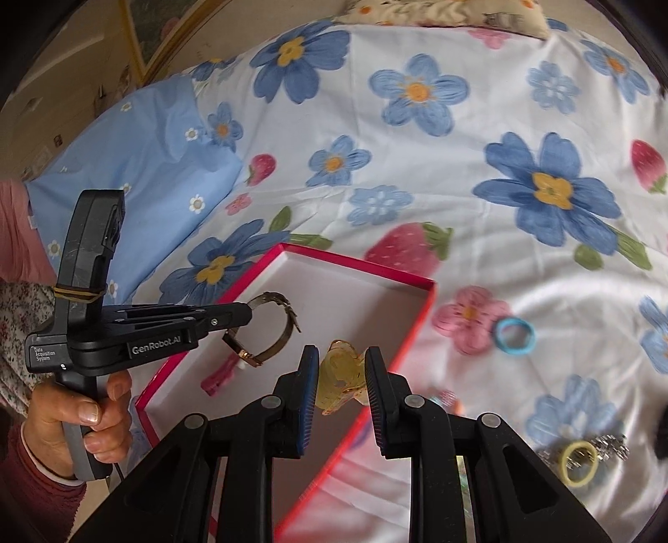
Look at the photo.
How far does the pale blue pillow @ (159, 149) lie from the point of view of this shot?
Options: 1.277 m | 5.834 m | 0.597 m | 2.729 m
0.597 m
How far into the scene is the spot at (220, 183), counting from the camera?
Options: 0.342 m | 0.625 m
0.625 m
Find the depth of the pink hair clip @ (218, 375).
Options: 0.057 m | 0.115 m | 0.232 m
0.232 m
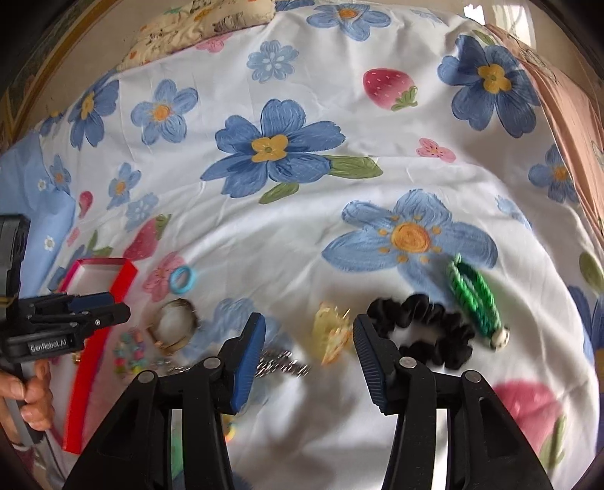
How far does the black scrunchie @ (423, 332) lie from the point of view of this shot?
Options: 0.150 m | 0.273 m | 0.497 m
0.150 m
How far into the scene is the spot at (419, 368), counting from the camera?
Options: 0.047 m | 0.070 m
0.070 m
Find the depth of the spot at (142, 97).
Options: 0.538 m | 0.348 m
0.348 m
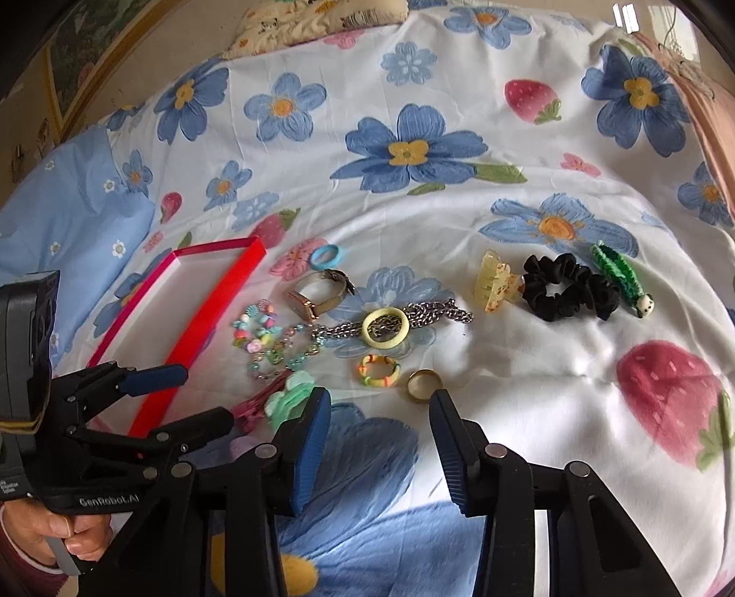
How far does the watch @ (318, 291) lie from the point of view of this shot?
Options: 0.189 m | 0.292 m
0.292 m
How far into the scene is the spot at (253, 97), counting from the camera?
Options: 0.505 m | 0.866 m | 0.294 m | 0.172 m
0.505 m
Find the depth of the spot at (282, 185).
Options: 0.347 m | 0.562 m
0.562 m
